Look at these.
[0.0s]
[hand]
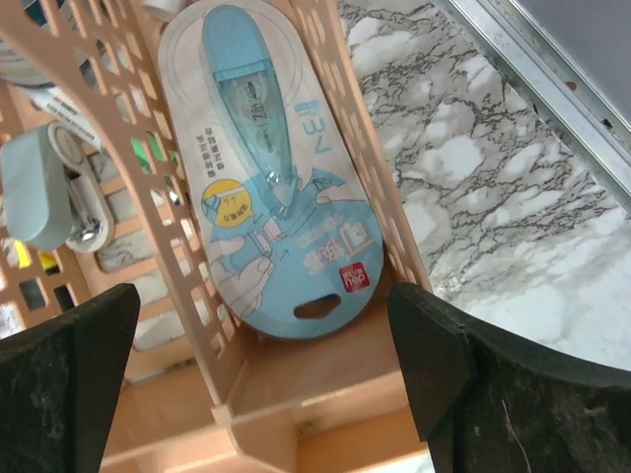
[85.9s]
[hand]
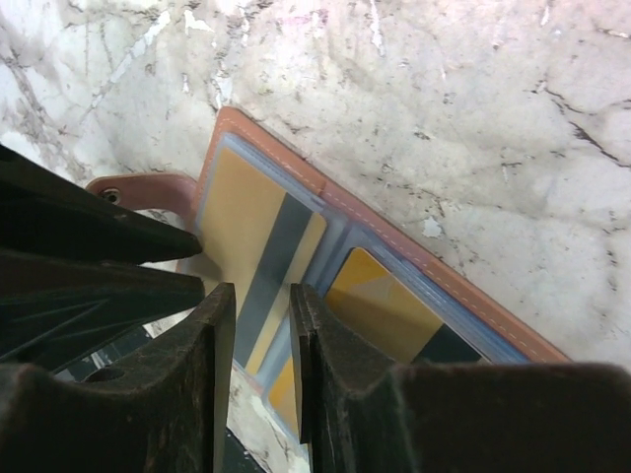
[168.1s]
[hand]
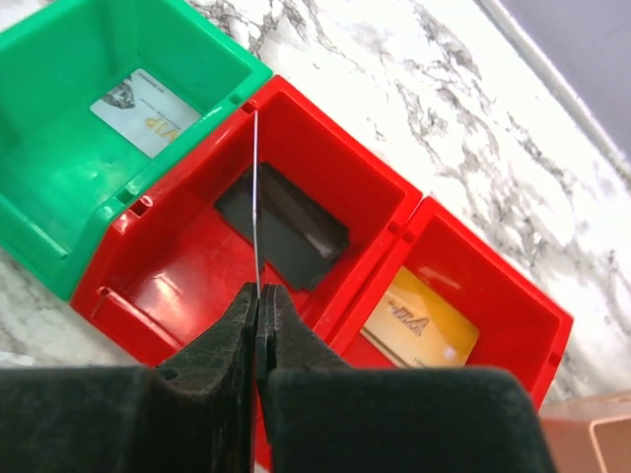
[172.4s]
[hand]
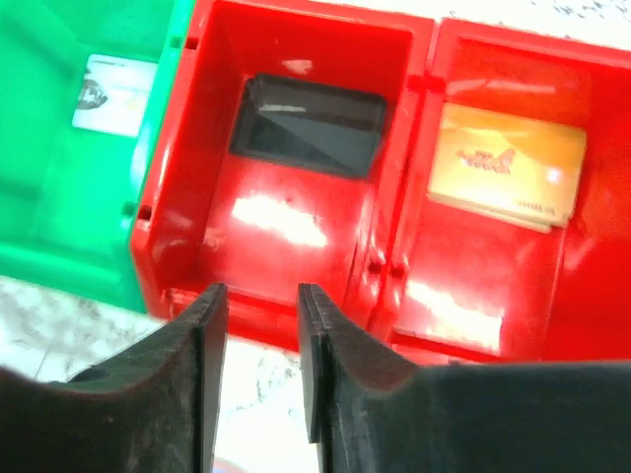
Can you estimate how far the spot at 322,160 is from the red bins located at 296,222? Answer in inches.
1.7in.
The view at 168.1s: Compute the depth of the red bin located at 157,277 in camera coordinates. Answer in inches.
10.8in.
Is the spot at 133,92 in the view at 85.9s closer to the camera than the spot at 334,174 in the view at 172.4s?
Yes.
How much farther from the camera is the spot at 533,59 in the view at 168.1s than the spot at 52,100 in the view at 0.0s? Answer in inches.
11.0in.
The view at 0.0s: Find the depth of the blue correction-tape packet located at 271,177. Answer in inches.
7.6in.
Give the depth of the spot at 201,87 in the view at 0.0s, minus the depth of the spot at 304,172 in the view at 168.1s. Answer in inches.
-4.6in.
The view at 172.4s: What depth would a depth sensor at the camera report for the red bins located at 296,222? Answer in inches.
10.8in.
